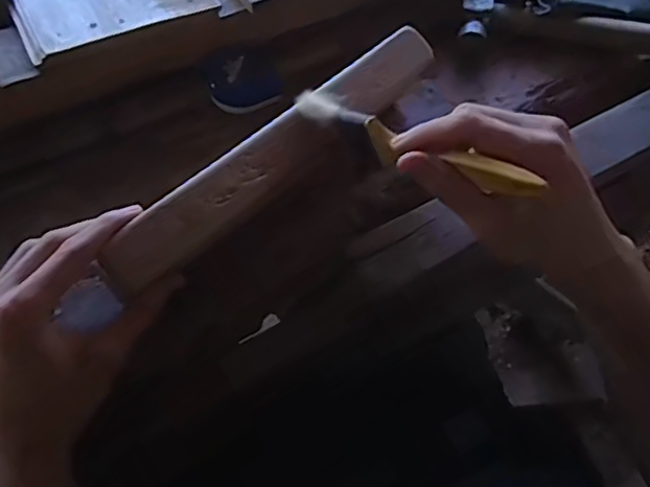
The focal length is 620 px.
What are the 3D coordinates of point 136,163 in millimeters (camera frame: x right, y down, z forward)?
(-153, -65, 500)

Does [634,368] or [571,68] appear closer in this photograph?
[634,368]

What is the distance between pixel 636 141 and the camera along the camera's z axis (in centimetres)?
52.0

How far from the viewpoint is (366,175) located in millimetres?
483

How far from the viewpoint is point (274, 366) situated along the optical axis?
1.467 feet

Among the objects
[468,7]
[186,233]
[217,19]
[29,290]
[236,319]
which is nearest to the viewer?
[29,290]

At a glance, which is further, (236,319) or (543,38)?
(543,38)

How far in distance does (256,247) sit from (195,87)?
167 mm

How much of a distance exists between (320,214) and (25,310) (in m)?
0.22

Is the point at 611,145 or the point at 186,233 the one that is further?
the point at 611,145

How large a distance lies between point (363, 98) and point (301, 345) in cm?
18.6

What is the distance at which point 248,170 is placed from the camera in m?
0.40

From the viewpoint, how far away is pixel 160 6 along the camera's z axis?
0.50m

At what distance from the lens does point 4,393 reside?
329mm

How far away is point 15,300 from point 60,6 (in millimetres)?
281

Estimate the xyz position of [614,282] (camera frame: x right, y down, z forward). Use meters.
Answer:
(0.173, 0.023, 0.369)

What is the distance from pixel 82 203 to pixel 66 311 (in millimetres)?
94

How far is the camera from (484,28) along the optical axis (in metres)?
0.56

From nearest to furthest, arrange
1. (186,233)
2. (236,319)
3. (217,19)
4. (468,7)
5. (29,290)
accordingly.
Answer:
(29,290)
(186,233)
(236,319)
(217,19)
(468,7)

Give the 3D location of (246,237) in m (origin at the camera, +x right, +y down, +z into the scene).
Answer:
(-0.058, -0.004, 0.455)

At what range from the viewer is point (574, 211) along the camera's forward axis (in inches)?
13.88

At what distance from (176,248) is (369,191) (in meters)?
0.17

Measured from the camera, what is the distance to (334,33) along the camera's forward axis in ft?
1.90
